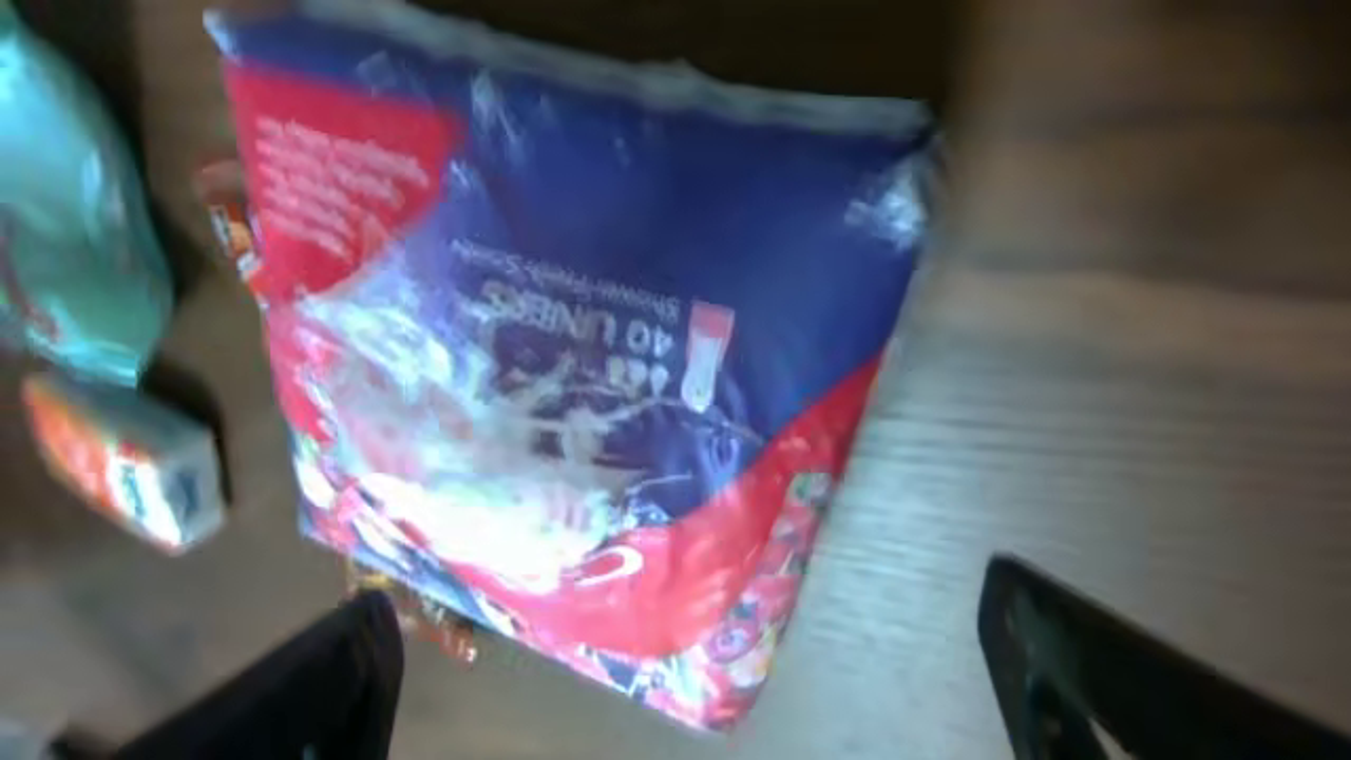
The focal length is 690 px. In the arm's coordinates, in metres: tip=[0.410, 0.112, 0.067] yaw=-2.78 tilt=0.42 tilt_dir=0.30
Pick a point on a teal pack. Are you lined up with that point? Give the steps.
Teal pack: pixel (87, 288)
Where the gripper would land: (739, 517)
Error right in the picture ≈ -0.224 m
Error up in the picture ≈ 0.011 m
Picture right, in the arm's axes = (cos(yaw), sin(yaw)) = (cos(-2.78), sin(-2.78)) = (-0.935, -0.354)
Picture up, in the arm's axes = (-sin(yaw), cos(yaw)) = (0.354, -0.935)
Move = error right · picture right + error up · picture up = -0.224 · (-0.935, -0.354) + 0.011 · (0.354, -0.935) = (0.213, 0.069) m
Goal = tip + move = (0.410, 0.112) + (0.213, 0.069) = (0.623, 0.181) m
Distance to move = √(0.213² + 0.069²) = 0.224 m
Lined up (within 0.02 m)? 0.224 ≥ 0.02, so no
